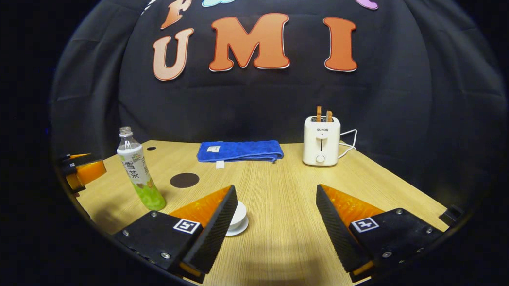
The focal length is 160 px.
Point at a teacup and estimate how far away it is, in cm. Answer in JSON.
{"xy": [238, 218], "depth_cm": 19.5}
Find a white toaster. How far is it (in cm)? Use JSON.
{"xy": [321, 146], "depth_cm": 48.8}
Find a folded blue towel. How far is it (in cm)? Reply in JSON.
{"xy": [239, 151], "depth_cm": 58.8}
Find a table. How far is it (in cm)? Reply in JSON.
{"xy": [283, 232], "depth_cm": 20.5}
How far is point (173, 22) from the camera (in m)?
0.547
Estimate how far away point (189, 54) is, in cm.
60.8
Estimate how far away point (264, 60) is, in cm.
63.6
